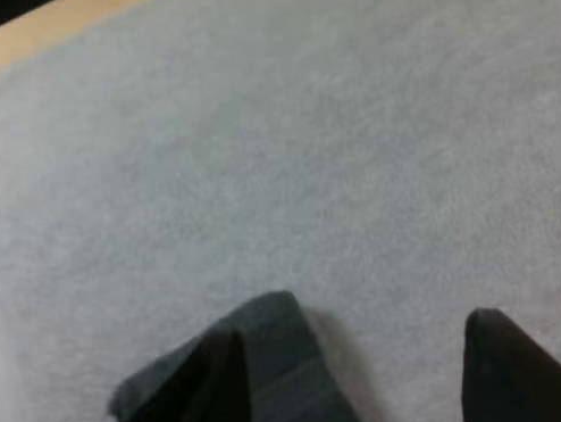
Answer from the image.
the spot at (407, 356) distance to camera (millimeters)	419
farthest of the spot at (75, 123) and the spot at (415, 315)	spot at (75, 123)
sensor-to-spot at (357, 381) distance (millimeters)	419
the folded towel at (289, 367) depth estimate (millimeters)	418
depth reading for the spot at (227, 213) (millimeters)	495
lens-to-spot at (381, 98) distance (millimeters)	508
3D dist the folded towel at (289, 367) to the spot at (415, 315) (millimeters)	85
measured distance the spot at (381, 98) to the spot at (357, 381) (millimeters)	209
